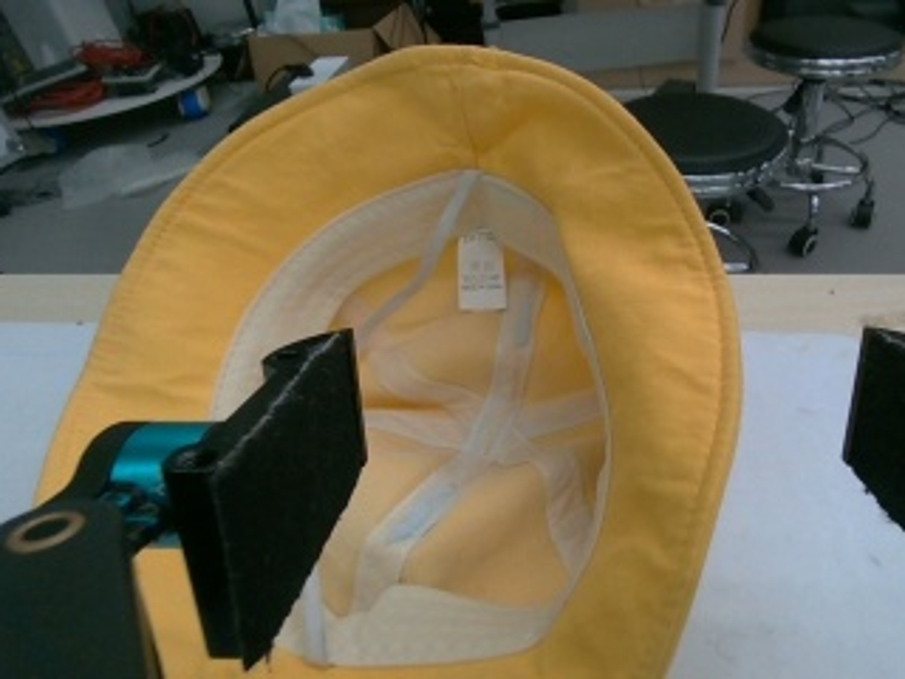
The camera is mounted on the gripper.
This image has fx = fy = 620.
Prompt: open gripper how much for the small white label?
Response: 2.0 cm

Prompt: What is the longest measurement of the small white label?
Response: 3.2 cm

